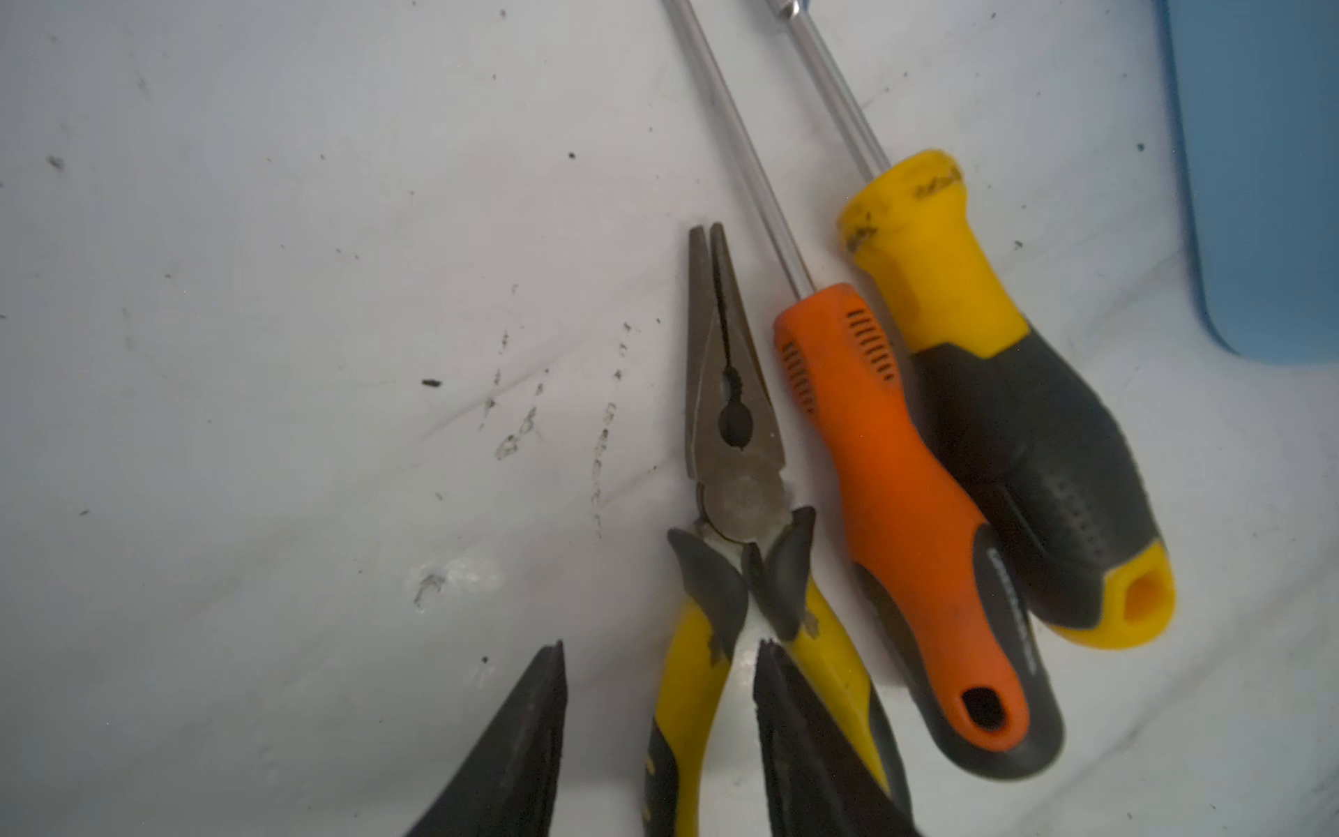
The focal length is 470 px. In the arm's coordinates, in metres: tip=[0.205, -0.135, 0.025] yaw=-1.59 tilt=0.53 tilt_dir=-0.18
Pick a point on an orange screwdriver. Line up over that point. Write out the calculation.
Orange screwdriver: at (898, 492)
Going straight down, the gripper lands at: (651, 638)
Offset right in the picture ~ 0.049 m
Offset up in the picture ~ 0.034 m
Picture right, in the arm's axes = (cos(yaw), sin(yaw)) = (cos(-1.59), sin(-1.59)) = (-0.019, -1.000)
Picture up, in the arm's axes = (-sin(yaw), cos(yaw)) = (1.000, -0.019)
Move = offset right * picture right + offset up * picture up = 0.049 * (-0.019, -1.000) + 0.034 * (1.000, -0.019) = (0.033, -0.050) m
Goal = tip + move = (0.205, -0.135) + (0.033, -0.050) = (0.238, -0.185) m
Length of the move = sqrt(0.033**2 + (-0.050)**2) = 0.060 m
Lined up before moving (within 0.02 m)? 0.060 >= 0.02, so no
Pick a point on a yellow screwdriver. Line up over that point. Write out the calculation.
Yellow screwdriver: at (1015, 405)
Going straight down, the gripper lands at: (651, 638)
Offset right in the picture ~ 0.073 m
Offset up in the picture ~ 0.051 m
Picture right, in the arm's axes = (cos(yaw), sin(yaw)) = (cos(-1.59), sin(-1.59)) = (-0.019, -1.000)
Picture up, in the arm's axes = (-sin(yaw), cos(yaw)) = (1.000, -0.019)
Move = offset right * picture right + offset up * picture up = 0.073 * (-0.019, -1.000) + 0.051 * (1.000, -0.019) = (0.050, -0.074) m
Goal = tip + move = (0.205, -0.135) + (0.050, -0.074) = (0.255, -0.209) m
Length of the move = sqrt(0.050**2 + (-0.074)**2) = 0.089 m
Lined up before moving (within 0.02 m)? 0.089 >= 0.02, so no
